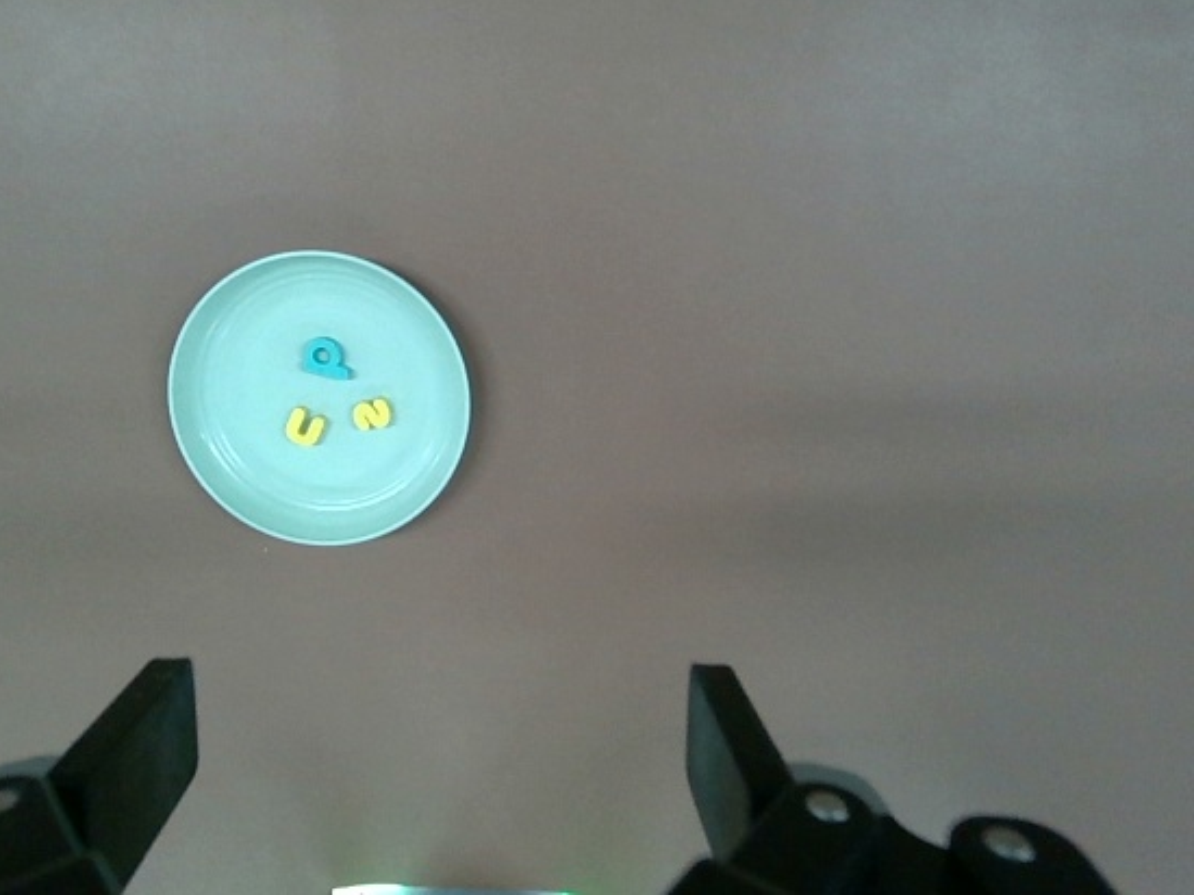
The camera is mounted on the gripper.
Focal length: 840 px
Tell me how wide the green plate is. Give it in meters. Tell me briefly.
0.199 m

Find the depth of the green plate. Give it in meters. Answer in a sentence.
I'd say 0.576 m.

